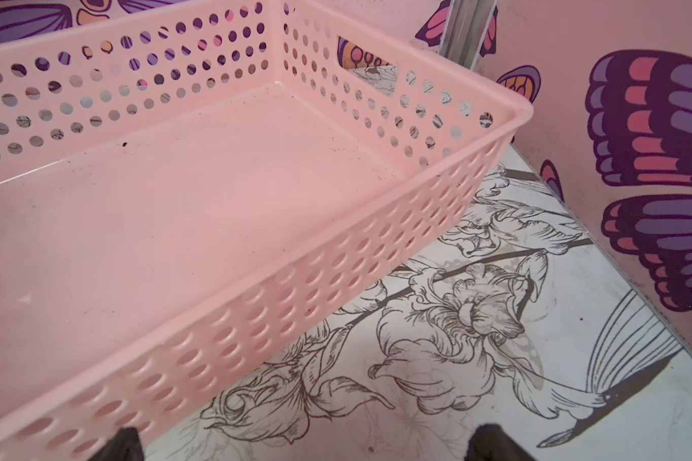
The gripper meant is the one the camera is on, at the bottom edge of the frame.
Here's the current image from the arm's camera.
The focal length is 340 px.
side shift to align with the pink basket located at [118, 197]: Left: 146 millimeters
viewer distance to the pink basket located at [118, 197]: 260 millimeters
